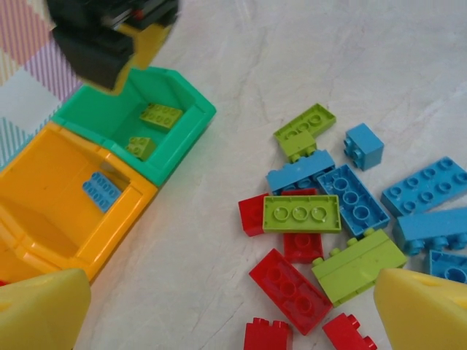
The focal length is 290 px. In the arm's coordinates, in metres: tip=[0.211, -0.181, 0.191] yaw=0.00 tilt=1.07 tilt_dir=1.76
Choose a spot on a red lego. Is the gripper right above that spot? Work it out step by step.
Red lego: pixel (302, 302)
Going straight down, the gripper lands at: (297, 329)
Offset right in the image: about 0.006 m
Offset up in the image: about 0.019 m
Image right, in the arm's axes = (cos(yaw), sin(yaw)) = (cos(0.00), sin(0.00)) = (1.000, 0.000)
Image up, in the arm's axes = (-sin(yaw), cos(yaw)) = (0.000, 1.000)
Move = offset right * image right + offset up * image up = 0.006 * (1.000, 0.000) + 0.019 * (0.000, 1.000) = (0.006, 0.019) m
New position = tip + move = (0.211, -0.181) + (0.006, 0.019) = (0.217, -0.162) m
Length of the move = sqrt(0.006^2 + 0.019^2) = 0.01992 m
Lined up (within 0.02 m)? 0.01992 < 0.02, so yes
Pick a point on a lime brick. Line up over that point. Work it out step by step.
Lime brick: pixel (305, 214)
Going straight down, the gripper lands at: (297, 329)
Offset right in the image: about 0.020 m
Offset up in the image: about 0.088 m
Image right, in the arm's axes = (cos(yaw), sin(yaw)) = (cos(0.00), sin(0.00)) = (1.000, 0.000)
Image up, in the arm's axes = (-sin(yaw), cos(yaw)) = (0.000, 1.000)
Move = offset right * image right + offset up * image up = 0.020 * (1.000, 0.000) + 0.088 * (0.000, 1.000) = (0.020, 0.088) m
New position = tip + move = (0.211, -0.181) + (0.020, 0.088) = (0.231, -0.093) m
Length of the move = sqrt(0.020^2 + 0.088^2) = 0.090 m
Lined up already (within 0.02 m)? 0.090 >= 0.02, so no
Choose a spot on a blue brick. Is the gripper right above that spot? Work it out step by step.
Blue brick: pixel (440, 181)
Going straight down, the gripper lands at: (297, 329)
Offset right in the image: about 0.133 m
Offset up in the image: about 0.104 m
Image right, in the arm's axes = (cos(yaw), sin(yaw)) = (cos(0.00), sin(0.00)) = (1.000, 0.000)
Image up, in the arm's axes = (-sin(yaw), cos(yaw)) = (0.000, 1.000)
Move = offset right * image right + offset up * image up = 0.133 * (1.000, 0.000) + 0.104 * (0.000, 1.000) = (0.133, 0.104) m
New position = tip + move = (0.211, -0.181) + (0.133, 0.104) = (0.344, -0.077) m
Length of the move = sqrt(0.133^2 + 0.104^2) = 0.169 m
Lined up (within 0.02 m)? 0.169 >= 0.02, so no
